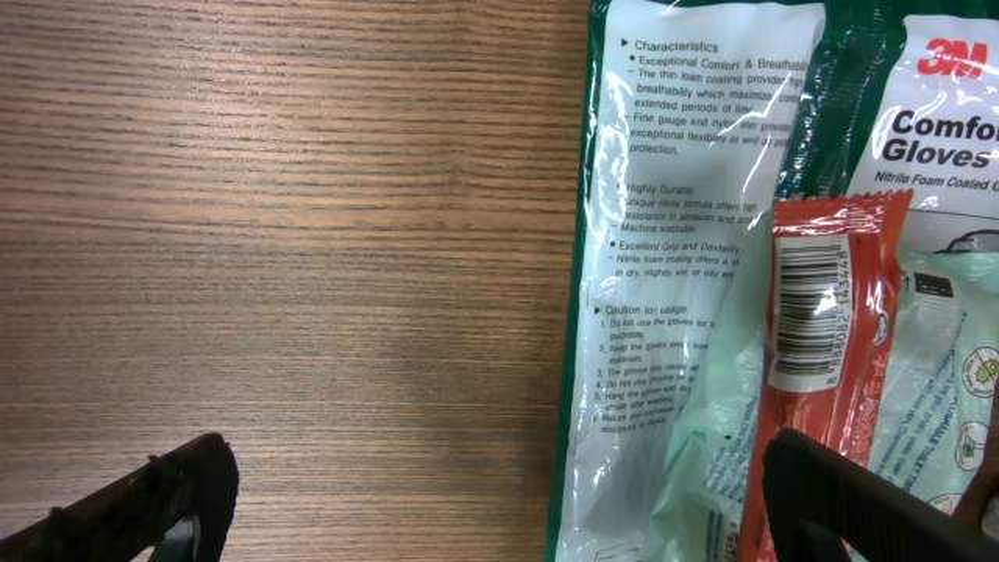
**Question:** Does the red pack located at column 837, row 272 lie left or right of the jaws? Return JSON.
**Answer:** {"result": "right"}

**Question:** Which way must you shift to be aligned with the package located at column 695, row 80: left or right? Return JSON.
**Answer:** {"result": "right"}

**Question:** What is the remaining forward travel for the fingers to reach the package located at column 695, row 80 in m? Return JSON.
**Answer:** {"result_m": 0.063}

